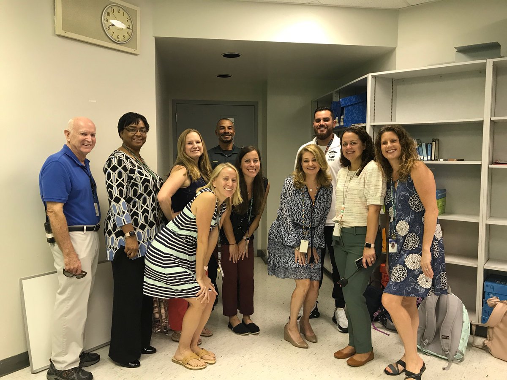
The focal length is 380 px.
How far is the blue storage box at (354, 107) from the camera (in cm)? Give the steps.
Endpoints: (352, 95), (352, 125)
Actual size ≈ 30.4 cm
Size in pixels = 125 - 95 = 30 px
Depth = focal length · actual size / size in pixels = 380 · 30.4 / 30 = 385.1 cm
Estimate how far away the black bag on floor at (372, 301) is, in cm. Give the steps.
Endpoints: (372, 282), (371, 321)
Actual size ≈ 31.5 cm
Size in pixels = √((372 - 371)² + (321 - 282)²) = 39 px
Depth = focal length · actual size / size in pixels = 380 · 31.5 / 39 = 306.9 cm
